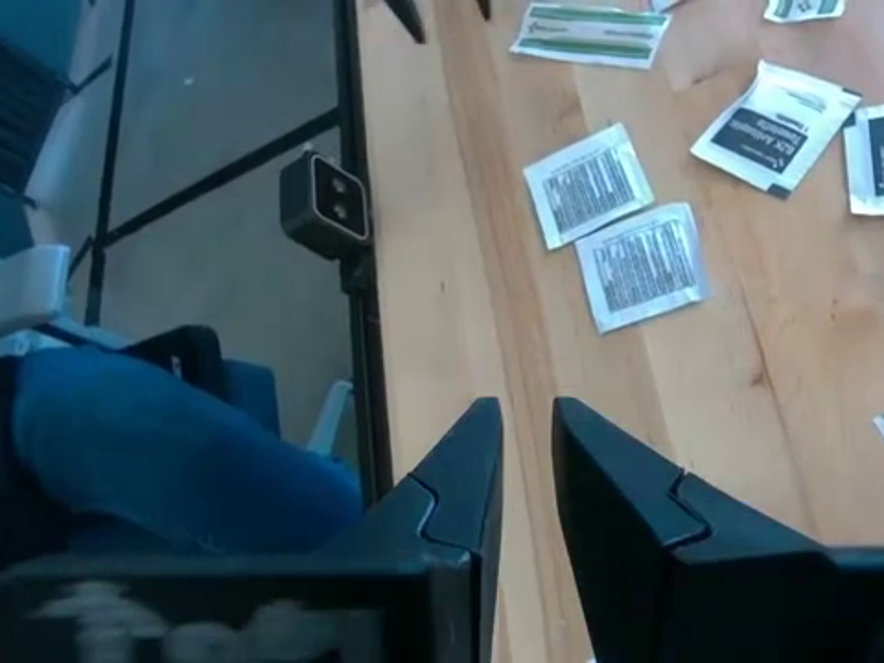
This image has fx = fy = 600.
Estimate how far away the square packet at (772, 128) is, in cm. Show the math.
Physical span: about 5.6 cm
Edge pixels: (738, 176), (811, 76)
Span in the image = sqrt((811 - 738)^2 + (176 - 76)^2) = 124 px
Distance from the camera = focal length * physical span / span in the image = 600 * 5.6 / 124 = 27.1 cm
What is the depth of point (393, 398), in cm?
32.5
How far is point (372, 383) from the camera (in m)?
0.33
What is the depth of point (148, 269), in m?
1.88
